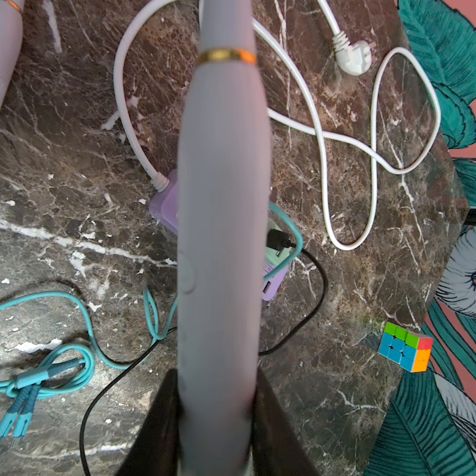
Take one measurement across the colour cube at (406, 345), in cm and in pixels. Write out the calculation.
Real size: about 5.7 cm
Opposite edges: (399, 364), (412, 331)
Size in the image = sqrt((412 - 399)^2 + (364 - 331)^2) = 35 px
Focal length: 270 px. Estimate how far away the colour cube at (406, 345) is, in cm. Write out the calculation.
Depth = focal length * real size / size in the image = 270 * 5.7 / 35 = 44.0 cm
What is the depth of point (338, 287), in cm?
39.8
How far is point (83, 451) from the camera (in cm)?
23.6
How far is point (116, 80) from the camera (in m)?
0.205
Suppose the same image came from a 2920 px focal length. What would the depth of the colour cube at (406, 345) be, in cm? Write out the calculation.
Depth = focal length * real size / size in the image = 2920 * 5.7 / 35 = 475.5 cm
